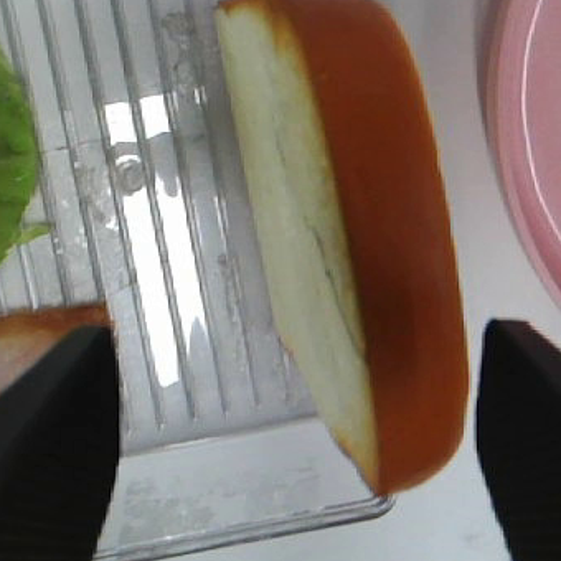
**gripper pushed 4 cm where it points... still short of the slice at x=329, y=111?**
No.

